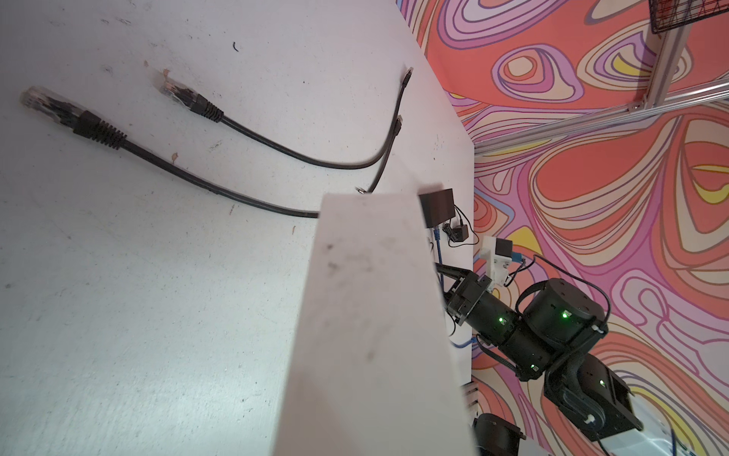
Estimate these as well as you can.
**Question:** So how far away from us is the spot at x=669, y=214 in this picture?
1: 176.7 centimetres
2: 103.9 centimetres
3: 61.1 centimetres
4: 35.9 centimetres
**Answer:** 3

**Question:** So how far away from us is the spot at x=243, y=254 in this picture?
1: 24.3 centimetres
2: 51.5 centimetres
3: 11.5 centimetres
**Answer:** 1

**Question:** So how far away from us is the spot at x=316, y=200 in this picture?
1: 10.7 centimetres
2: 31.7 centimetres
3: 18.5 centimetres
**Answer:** 2

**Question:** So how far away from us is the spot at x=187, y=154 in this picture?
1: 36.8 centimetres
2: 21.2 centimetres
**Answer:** 2

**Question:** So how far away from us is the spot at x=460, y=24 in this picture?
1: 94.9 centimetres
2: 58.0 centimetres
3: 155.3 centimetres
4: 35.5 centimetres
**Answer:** 2

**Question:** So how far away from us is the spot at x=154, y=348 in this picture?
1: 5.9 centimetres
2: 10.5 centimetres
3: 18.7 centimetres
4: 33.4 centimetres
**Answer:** 3

